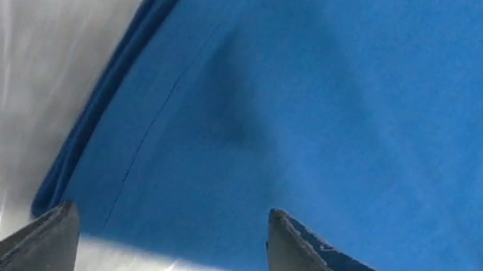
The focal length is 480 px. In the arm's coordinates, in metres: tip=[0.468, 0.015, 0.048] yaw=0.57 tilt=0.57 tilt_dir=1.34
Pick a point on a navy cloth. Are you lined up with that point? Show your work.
Navy cloth: pixel (346, 55)
Spot straight below the gripper: (139, 171)
Offset right in the picture ≈ 0.086 m
Offset up in the picture ≈ 0.035 m
Picture right, in the arm's axes = (cos(yaw), sin(yaw)) = (cos(0.57), sin(0.57)) = (0.842, 0.540)
Picture up, in the arm's axes = (-sin(yaw), cos(yaw)) = (-0.540, 0.842)
Move = offset right * picture right + offset up * picture up = 0.086 * (0.842, 0.540) + 0.035 * (-0.540, 0.842) = (0.054, 0.076) m
Target = tip + move = (0.468, 0.015) + (0.054, 0.076) = (0.522, 0.091) m
Length of the move = sqrt(0.054^2 + 0.076^2) = 0.093 m
Lined up (within 0.02 m)? 0.093 >= 0.02, so no
